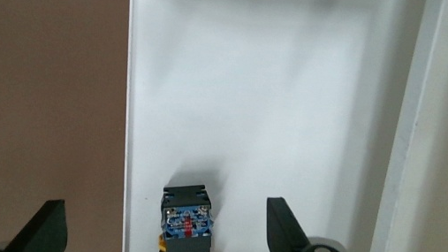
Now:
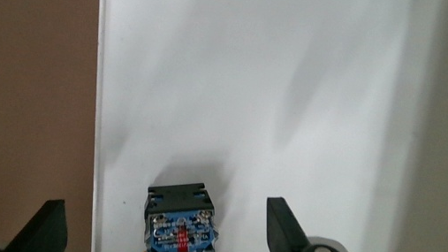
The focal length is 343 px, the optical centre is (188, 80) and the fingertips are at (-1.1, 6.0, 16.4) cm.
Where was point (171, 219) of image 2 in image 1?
[180, 211]
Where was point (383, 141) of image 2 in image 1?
[344, 150]
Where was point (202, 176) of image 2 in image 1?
[203, 179]
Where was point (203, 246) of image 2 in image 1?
[203, 230]
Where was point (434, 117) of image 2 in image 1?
[383, 130]
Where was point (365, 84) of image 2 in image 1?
[328, 108]
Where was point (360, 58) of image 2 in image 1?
[324, 89]
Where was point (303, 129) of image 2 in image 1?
[281, 143]
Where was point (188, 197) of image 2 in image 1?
[192, 196]
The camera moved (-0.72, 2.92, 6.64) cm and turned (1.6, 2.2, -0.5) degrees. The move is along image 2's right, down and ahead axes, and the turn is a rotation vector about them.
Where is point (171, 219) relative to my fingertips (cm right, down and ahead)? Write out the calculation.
Match in image 1: (180, 211)
Lens distortion: small
Corrected for the turn = (180, 211) rotated by (-1.6, -2.2, 0.5) degrees = (165, 222)
Disparity in x = 165 - 171 = -6 px, too small to triangulate
Depth ≈ 17.1 cm
Right of the camera = (x - centre x) × depth / focal length = (171 - 188) × 17.1 / 343 = -0.8 cm
Down from the camera = (y - centre y) × depth / focal length = (219 - 80) × 17.1 / 343 = 6.9 cm
Offset = (right, down, depth) - fingertips = (-0.8, 6.9, 17.1) - (-1.1, 6.0, 16.4) = (0.3, 0.9, 0.7) cm
Between the fingers? maybe
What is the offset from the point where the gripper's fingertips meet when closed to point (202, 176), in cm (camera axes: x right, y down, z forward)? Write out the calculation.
Match in image 1: (203, 179)
Lens distortion: small
Corrected for the turn = (203, 179) rotated by (-1.6, -2.2, 0.5) degrees = (189, 189)
Disparity in x = 189 - 202 = -13 px
Pixels from centre = 189 - 188 = 1 px
Depth = (focal length × move right - pixels from centre × move ahead) / disparity = (343 × (-0.72) - 1 × 6.64) / (-13) = (-246.96 - 6.64) / (-13) = -253.6 / (-13) = 19.5 cm
Right of the camera = (x - centre x) × depth / focal length = (202 - 188) × 19.5 / 343 = 0.8 cm
Down from the camera = (y - centre y) × depth / focal length = (176 - 80) × 19.5 / 343 = 5.5 cm
Offset = (right, down, depth) - fingertips = (0.8, 5.5, 19.5) - (-1.1, 6.0, 16.4) = (1.9, -0.5, 3.1) cm
Between the fingers? no
